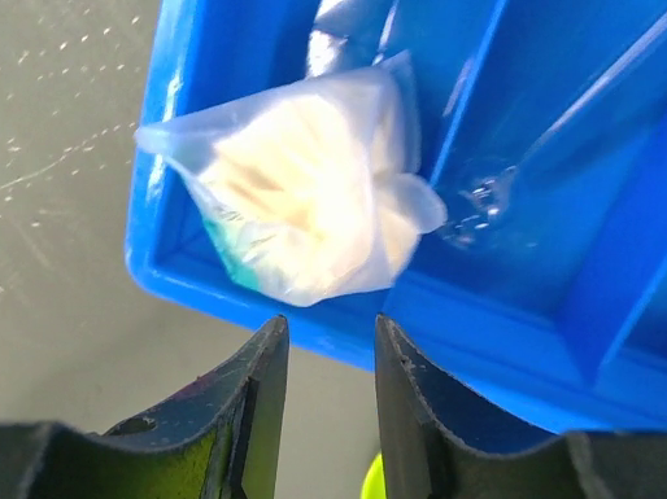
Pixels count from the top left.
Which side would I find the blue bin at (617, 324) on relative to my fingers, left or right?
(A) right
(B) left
A
